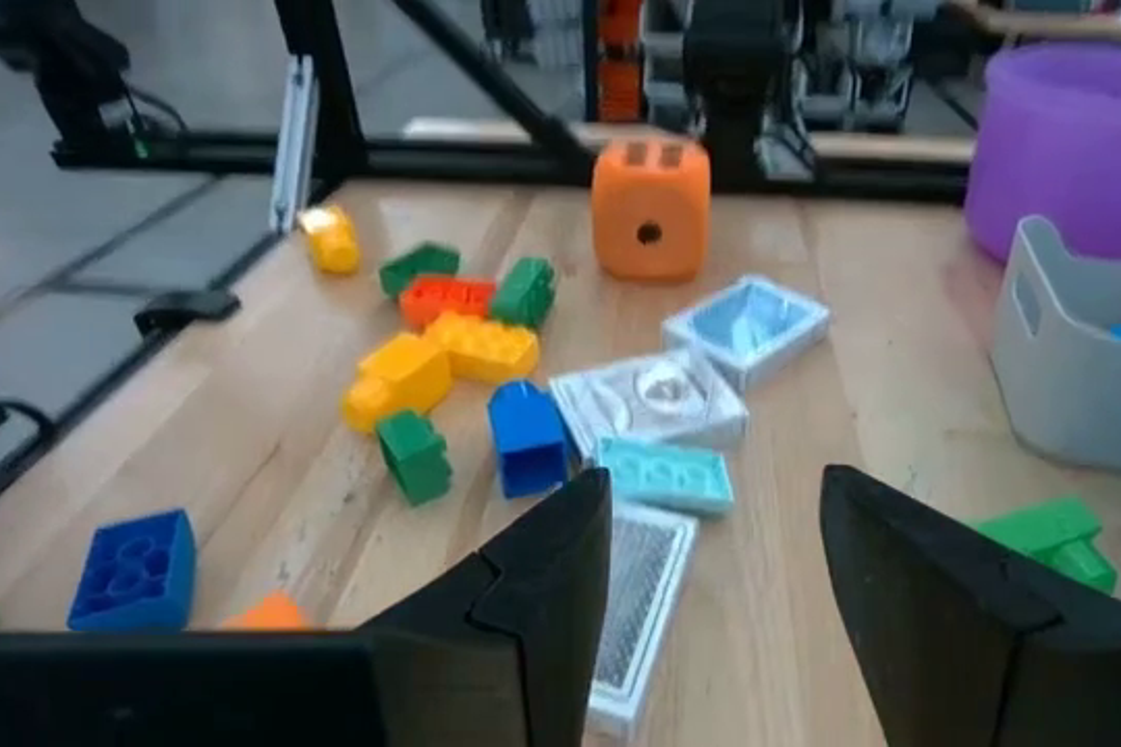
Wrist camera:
**Question:** The smaller blue brick at <135, 588> would end up on which side, right or left, if the picture were turned through 180°?
**Answer:** Right.

**Question:** Treating the image as a 2D array with row 0 at the bottom, is the smaller blue brick at <135, 588> in a lower-numbered row than the green brick at <412, 445>?
**Answer:** Yes.

**Question:** If the green brick at <412, 445> and the smaller blue brick at <135, 588> traded places in a tray, with the smaller blue brick at <135, 588> moving to where the green brick at <412, 445> is, which way in the image would the smaller blue brick at <135, 588> move, left or right?
**Answer:** Right.

